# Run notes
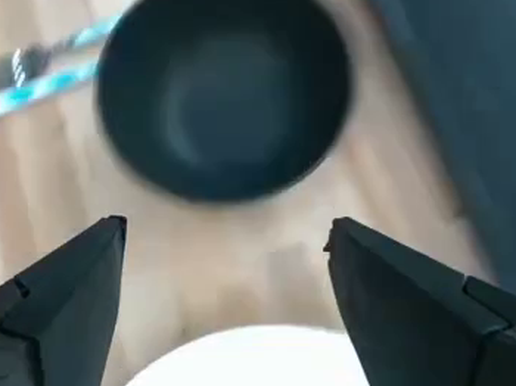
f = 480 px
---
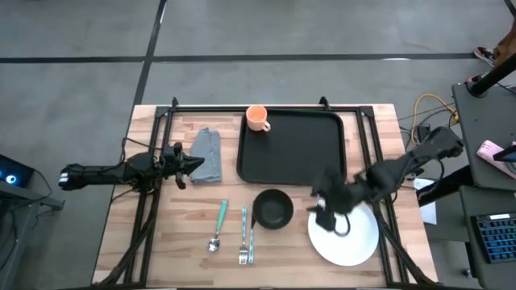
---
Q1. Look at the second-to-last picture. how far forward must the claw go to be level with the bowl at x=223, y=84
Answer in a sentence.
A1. Looking down the gripper's axis, the fingertips are behind the bowl at x=223, y=84 by 231 millimetres.

